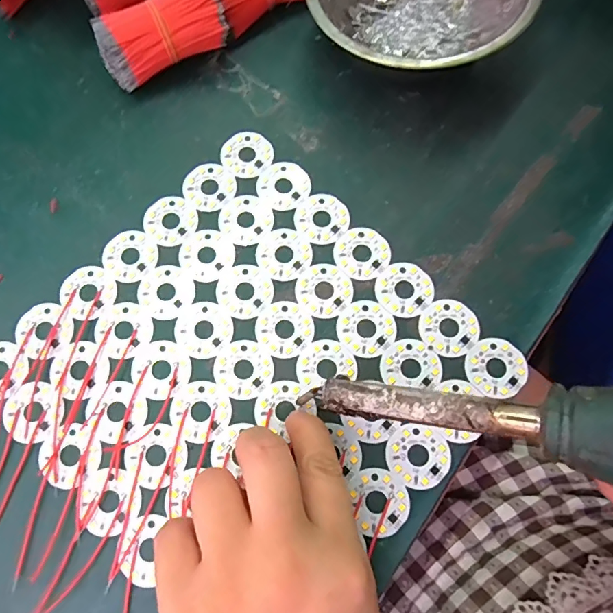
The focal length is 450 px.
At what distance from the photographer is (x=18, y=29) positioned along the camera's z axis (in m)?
0.296

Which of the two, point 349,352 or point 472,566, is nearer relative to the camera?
point 349,352

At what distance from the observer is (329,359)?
0.239m

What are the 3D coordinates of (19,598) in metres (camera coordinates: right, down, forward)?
(-0.135, 0.138, 0.196)

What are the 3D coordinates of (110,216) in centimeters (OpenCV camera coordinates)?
(-11.5, -5.2, 25.9)

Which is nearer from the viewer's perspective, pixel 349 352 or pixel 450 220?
pixel 349 352

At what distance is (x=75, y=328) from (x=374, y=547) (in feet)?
0.622

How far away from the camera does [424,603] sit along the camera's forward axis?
28.5 cm

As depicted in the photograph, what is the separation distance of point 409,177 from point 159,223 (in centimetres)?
14.9

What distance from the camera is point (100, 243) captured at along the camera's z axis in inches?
9.97

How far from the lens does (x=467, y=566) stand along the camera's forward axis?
291 mm

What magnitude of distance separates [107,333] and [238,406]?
0.082 metres

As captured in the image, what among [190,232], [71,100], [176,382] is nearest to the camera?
[176,382]

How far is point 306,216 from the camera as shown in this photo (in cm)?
26.4

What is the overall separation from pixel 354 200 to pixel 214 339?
0.373ft

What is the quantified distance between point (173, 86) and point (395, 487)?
270 millimetres

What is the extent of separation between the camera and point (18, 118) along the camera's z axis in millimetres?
278

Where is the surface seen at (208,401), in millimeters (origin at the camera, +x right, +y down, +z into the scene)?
(-51, 49, 229)

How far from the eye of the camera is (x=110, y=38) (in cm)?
26.1

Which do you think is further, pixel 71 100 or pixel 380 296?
pixel 71 100

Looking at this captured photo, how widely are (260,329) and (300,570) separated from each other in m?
0.124

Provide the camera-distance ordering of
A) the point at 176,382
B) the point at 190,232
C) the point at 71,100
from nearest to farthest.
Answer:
1. the point at 176,382
2. the point at 190,232
3. the point at 71,100

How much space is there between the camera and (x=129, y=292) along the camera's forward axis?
245 millimetres
